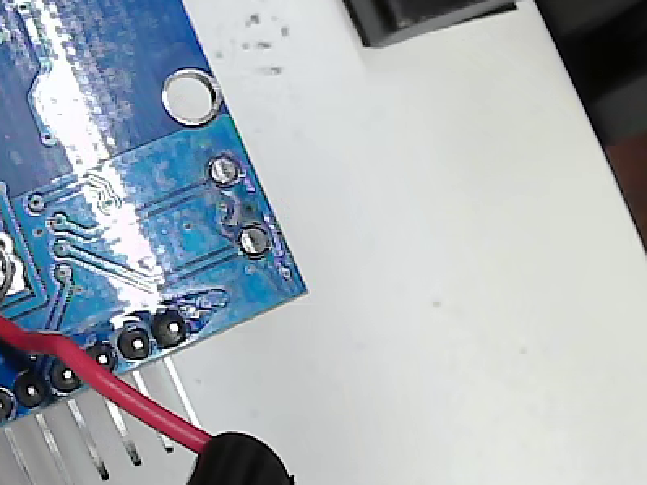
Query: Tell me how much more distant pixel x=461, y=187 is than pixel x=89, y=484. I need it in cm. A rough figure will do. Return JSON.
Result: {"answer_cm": 3}
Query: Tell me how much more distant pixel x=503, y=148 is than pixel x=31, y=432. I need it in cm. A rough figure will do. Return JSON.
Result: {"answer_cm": 4}
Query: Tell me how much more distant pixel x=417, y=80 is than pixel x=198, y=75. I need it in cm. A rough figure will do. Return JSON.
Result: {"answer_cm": 10}
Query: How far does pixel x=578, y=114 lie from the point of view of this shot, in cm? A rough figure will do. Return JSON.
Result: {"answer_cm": 26}
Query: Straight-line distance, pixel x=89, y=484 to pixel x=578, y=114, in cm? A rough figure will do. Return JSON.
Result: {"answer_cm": 14}
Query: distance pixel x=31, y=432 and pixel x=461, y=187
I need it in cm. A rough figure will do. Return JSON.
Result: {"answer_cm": 11}
